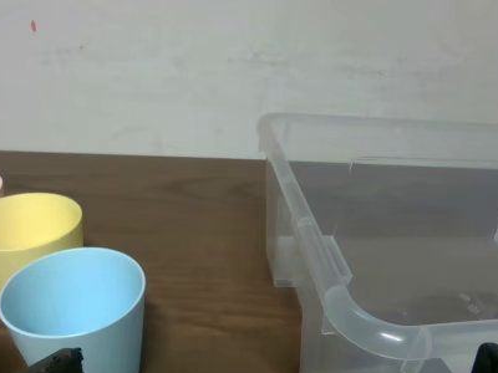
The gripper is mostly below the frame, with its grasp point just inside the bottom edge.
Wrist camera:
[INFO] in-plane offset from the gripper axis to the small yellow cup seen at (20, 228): 19.4 cm left, 6.8 cm down
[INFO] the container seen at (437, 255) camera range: 43.5 cm
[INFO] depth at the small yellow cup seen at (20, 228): 31.2 cm
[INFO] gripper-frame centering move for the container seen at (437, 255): 18.0 cm right, 14.9 cm down
